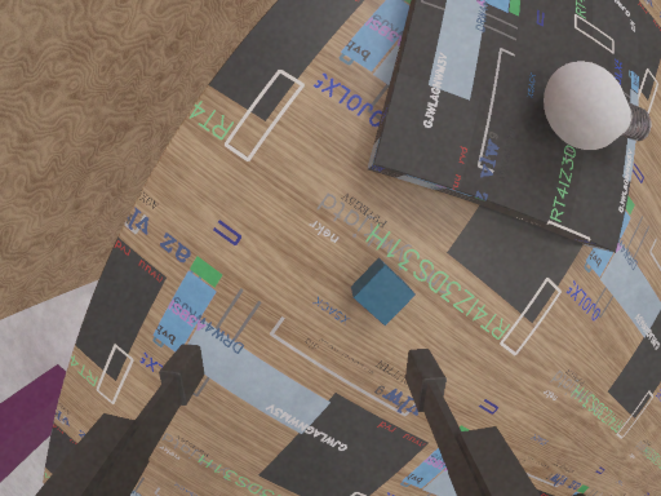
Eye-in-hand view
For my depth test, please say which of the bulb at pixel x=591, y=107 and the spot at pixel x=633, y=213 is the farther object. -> the spot at pixel x=633, y=213
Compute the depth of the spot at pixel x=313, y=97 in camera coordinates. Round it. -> 9 inches
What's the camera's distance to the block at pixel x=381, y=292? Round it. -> 8 inches
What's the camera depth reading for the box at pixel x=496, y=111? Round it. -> 8 inches
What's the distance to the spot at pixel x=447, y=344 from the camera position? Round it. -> 10 inches
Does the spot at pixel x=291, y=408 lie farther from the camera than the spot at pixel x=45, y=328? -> no
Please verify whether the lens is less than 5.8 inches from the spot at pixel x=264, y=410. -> no
